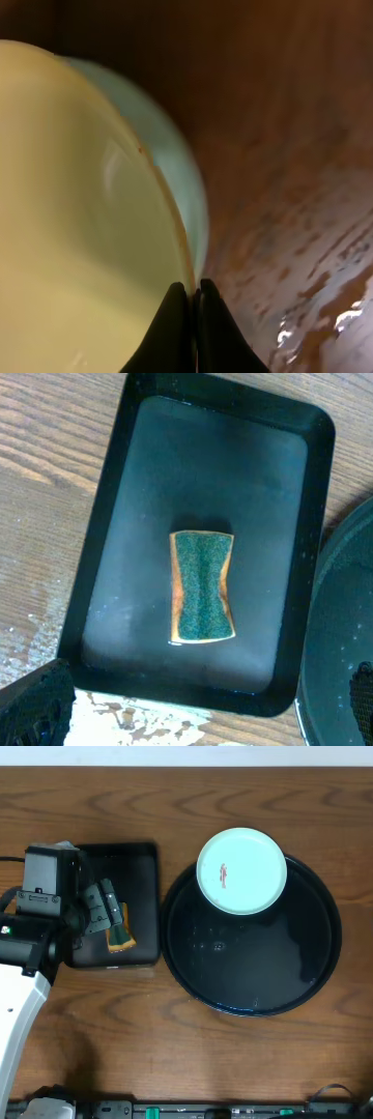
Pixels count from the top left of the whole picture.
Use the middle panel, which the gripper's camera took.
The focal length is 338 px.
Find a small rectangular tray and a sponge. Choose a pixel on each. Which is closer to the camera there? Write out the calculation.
Small rectangular tray: at (189, 466), depth ≈ 31.5 cm
Sponge: at (202, 585), depth ≈ 27.6 cm
Comparison: 27.6 < 31.5
Answer: sponge
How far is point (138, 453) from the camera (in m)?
0.309
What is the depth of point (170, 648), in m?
0.293
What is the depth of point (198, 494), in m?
0.313
